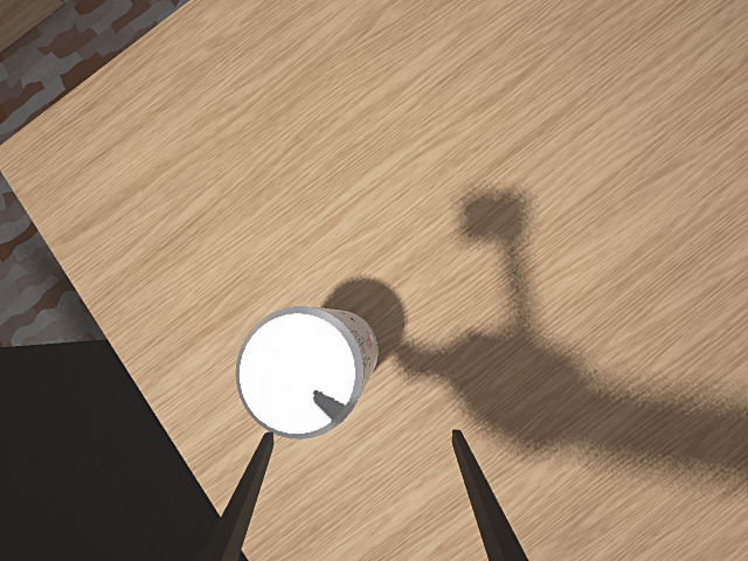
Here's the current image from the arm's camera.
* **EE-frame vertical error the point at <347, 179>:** 97 mm up.
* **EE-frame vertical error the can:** 5 mm up.
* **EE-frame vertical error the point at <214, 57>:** 206 mm up.
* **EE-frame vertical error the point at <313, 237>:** 49 mm up.
